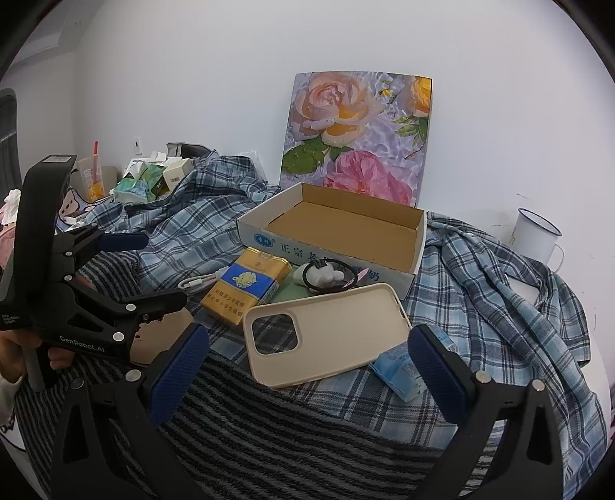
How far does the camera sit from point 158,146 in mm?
746

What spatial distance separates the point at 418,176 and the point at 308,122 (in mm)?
252

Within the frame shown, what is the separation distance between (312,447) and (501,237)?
0.549m

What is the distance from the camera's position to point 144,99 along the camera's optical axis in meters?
0.664

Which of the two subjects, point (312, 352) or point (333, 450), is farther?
point (312, 352)

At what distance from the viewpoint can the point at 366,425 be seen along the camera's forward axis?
135 millimetres

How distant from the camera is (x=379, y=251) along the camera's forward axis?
328 mm

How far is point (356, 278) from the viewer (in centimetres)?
23.5

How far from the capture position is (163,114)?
0.657m

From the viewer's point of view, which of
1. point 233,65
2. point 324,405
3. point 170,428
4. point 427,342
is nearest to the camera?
point 427,342

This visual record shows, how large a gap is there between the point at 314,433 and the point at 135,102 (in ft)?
4.209

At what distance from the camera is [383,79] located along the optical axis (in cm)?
34.6

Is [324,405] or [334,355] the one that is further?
[334,355]

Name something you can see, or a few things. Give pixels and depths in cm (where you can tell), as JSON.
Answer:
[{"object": "open cardboard box", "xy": [346, 235], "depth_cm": 36.1}, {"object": "blue tissue pack", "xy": [400, 365], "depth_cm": 15.2}, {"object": "white enamel mug", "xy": [534, 239]}, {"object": "beige phone case", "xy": [327, 335], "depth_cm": 19.6}, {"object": "yellow cigarette pack", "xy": [246, 285], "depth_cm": 22.3}, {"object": "striped grey cloth", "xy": [288, 435], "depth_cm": 12.3}]

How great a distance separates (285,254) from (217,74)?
61.2 cm

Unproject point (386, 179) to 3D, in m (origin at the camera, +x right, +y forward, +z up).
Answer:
(0.148, 0.408, 0.143)

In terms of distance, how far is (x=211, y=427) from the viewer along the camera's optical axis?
0.386ft

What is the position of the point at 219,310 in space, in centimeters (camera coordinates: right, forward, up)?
(-8.1, 20.4, -5.0)
